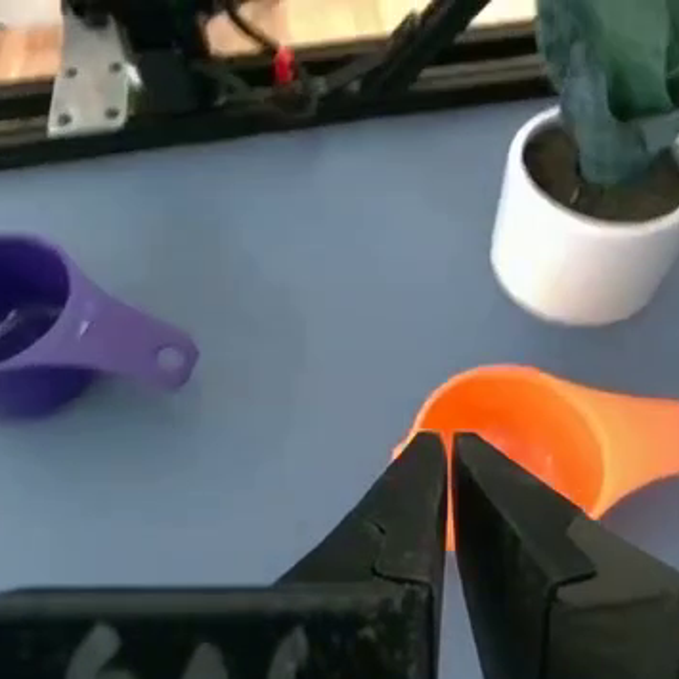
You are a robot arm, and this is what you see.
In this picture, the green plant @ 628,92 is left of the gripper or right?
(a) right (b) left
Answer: a
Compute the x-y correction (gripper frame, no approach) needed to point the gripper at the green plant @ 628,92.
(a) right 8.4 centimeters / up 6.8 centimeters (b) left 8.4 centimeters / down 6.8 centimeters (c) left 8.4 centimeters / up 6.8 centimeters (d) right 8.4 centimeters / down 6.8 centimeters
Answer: a
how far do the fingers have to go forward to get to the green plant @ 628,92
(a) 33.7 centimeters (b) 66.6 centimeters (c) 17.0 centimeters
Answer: c
